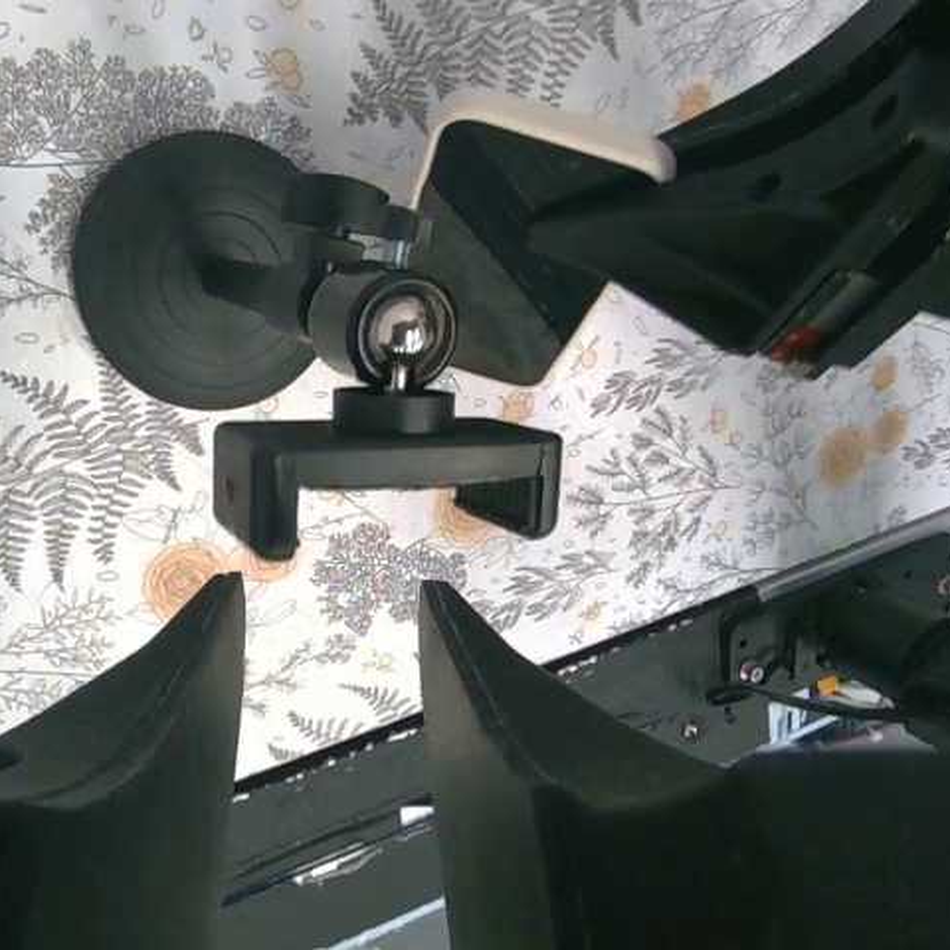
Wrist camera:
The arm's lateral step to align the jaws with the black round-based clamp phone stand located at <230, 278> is two inches to the left.
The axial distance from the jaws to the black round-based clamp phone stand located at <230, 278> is eight inches.
